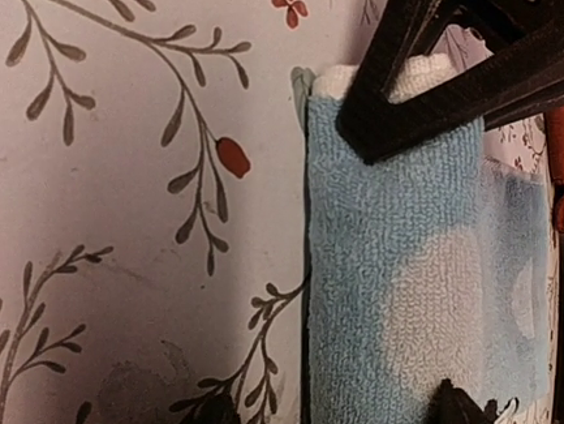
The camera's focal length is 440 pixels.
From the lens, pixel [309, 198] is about 12.5 cm away.
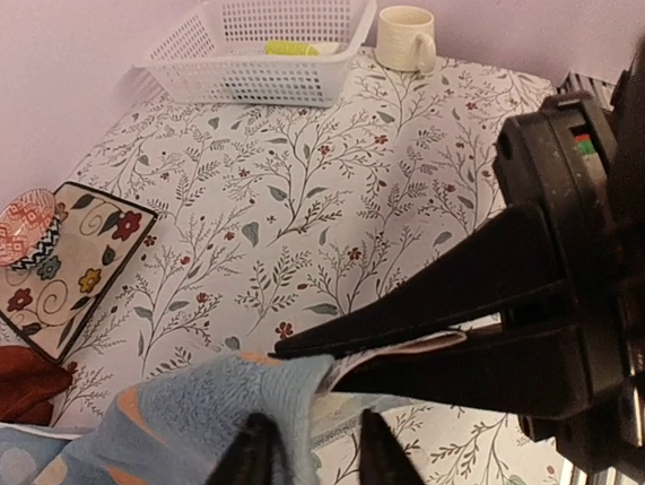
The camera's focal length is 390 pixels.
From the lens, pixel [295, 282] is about 37.3 cm away.
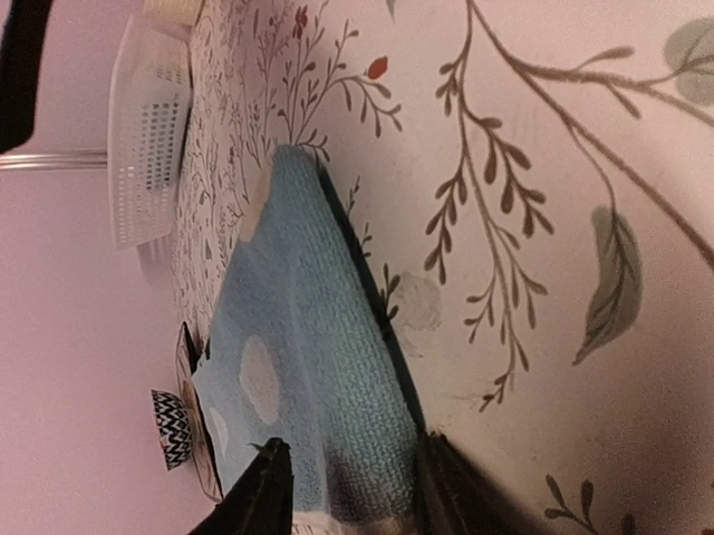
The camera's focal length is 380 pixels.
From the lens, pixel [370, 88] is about 11.1 cm away.
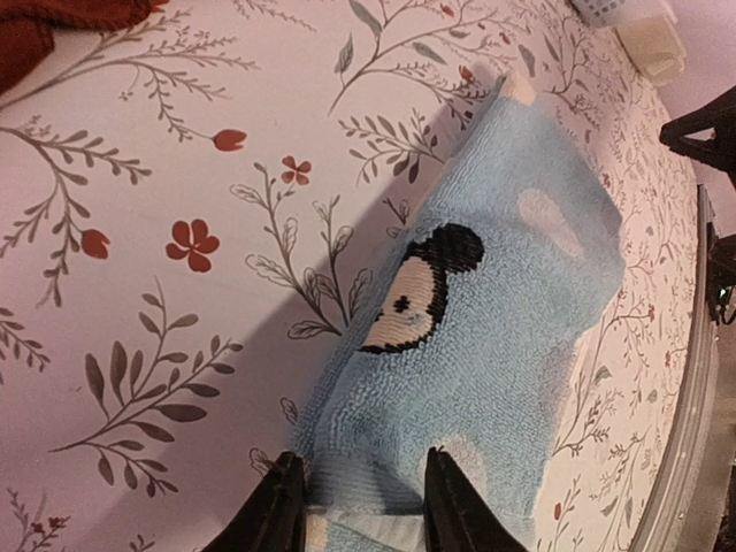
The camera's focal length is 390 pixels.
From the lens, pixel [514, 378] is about 14.5 cm away.
